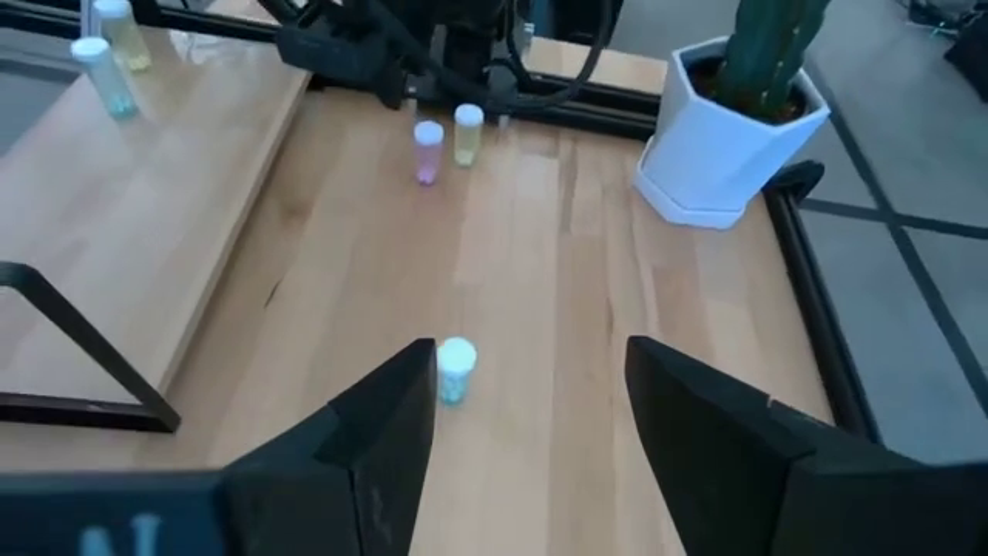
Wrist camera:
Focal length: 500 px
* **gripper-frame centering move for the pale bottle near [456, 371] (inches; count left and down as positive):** (1.4, 4.8)
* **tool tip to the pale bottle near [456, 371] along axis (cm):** 19.4
